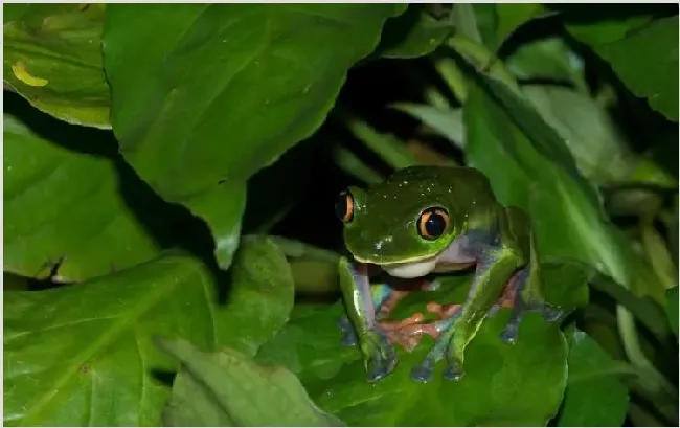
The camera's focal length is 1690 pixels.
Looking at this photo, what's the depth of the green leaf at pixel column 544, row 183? About 38.5 cm
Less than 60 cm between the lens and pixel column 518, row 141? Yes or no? Yes
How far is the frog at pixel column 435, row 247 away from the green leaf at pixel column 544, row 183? About 4.1 cm
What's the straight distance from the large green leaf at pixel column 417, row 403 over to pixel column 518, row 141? About 7.2 cm
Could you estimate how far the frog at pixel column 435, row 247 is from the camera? About 35.6 cm
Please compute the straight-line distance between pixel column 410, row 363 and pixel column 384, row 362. About 0.6 cm
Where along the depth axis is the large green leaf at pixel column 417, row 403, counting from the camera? About 34.3 cm
